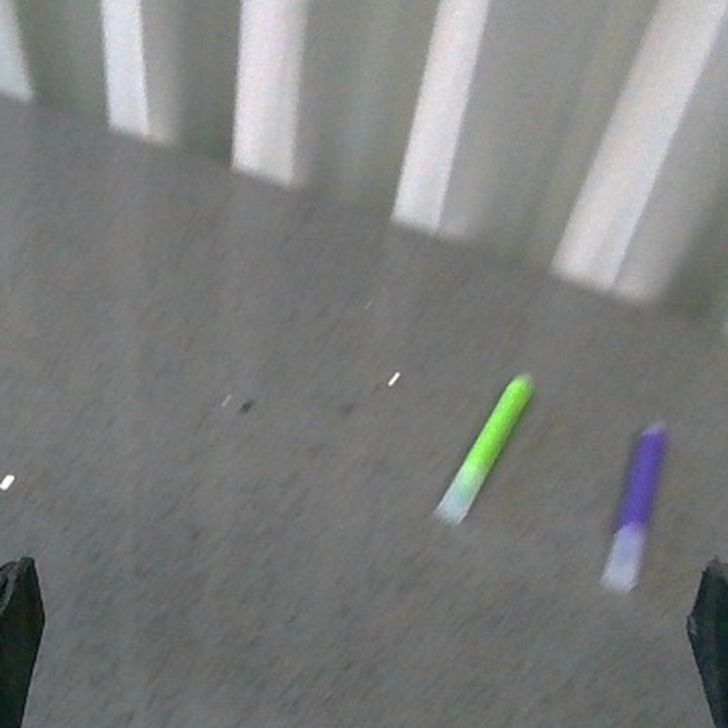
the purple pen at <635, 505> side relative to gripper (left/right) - right
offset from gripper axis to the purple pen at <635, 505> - 0.20 metres right, 0.21 metres down
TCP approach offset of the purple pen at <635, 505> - 0.31 metres
